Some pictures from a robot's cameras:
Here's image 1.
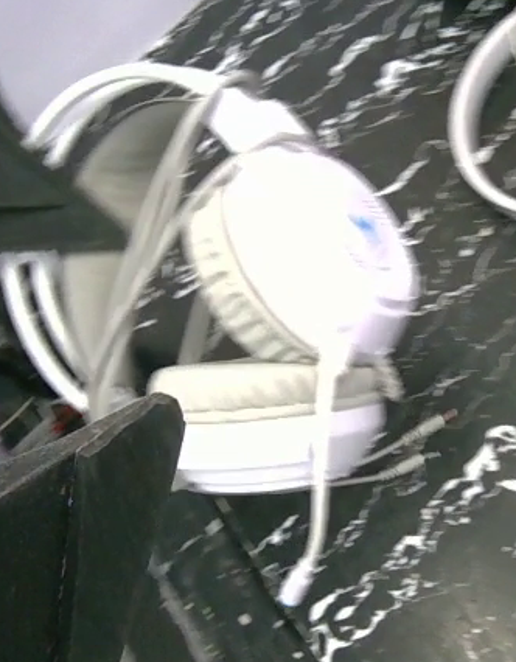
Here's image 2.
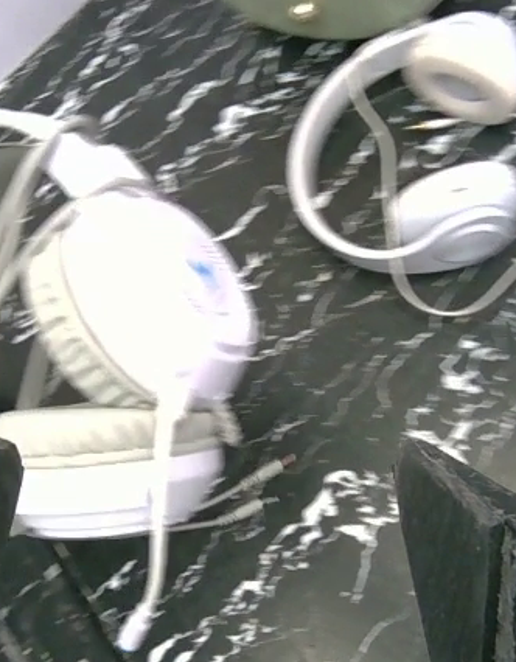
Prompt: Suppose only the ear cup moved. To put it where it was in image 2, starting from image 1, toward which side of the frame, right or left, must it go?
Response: left

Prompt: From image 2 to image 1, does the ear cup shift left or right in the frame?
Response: right

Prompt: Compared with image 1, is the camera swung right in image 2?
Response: yes

